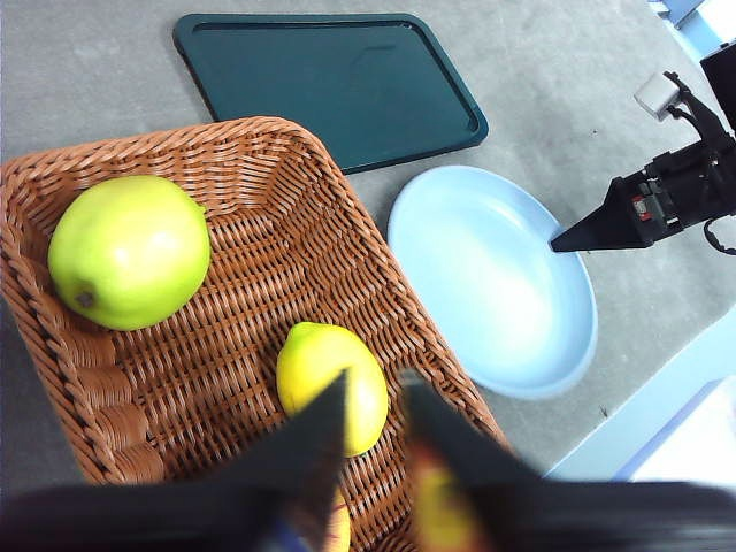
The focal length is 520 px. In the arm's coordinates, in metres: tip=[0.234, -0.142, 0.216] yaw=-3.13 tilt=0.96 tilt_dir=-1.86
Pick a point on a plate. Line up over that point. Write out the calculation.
Plate: at (496, 288)
Where the gripper would land: (230, 512)
Error right in the image: about 0.196 m
Error up in the image: about 0.182 m
Image right, in the arm's axes = (cos(yaw), sin(yaw)) = (cos(-3.13), sin(-3.13)) = (-1.000, -0.012)
Image up, in the arm's axes = (-sin(yaw), cos(yaw)) = (0.012, -1.000)
Move = error right * image right + error up * image up = 0.196 * (-1.000, -0.012) + 0.182 * (0.012, -1.000) = (-0.194, -0.184) m
Goal = tip + move = (0.234, -0.142) + (-0.194, -0.184) = (0.040, -0.326) m
Distance to move = sqrt((-0.194)^2 + (-0.184)^2) = 0.267 m
Already lined up (within 0.02 m)? 0.267 >= 0.02, so no
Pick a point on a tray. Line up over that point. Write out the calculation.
Tray: at (329, 81)
Where the gripper would land: (230, 512)
Error right in the image: about 0.036 m
Error up in the image: about 0.351 m
Image right, in the arm's axes = (cos(yaw), sin(yaw)) = (cos(-3.13), sin(-3.13)) = (-1.000, -0.012)
Image up, in the arm's axes = (-sin(yaw), cos(yaw)) = (0.012, -1.000)
Move = error right * image right + error up * image up = 0.036 * (-1.000, -0.012) + 0.351 * (0.012, -1.000) = (-0.032, -0.351) m
Goal = tip + move = (0.234, -0.142) + (-0.032, -0.351) = (0.202, -0.493) m
Distance to move = sqrt((-0.032)^2 + (-0.351)^2) = 0.352 m
Already lined up (within 0.02 m)? 0.352 >= 0.02, so no
